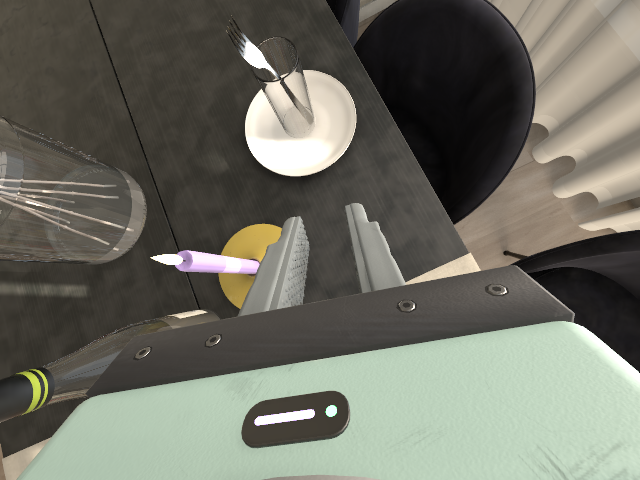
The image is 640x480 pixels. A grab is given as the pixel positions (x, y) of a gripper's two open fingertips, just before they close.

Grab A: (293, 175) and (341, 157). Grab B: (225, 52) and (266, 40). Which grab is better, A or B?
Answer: B

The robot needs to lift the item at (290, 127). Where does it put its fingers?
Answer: [[253, 92], [310, 65]]

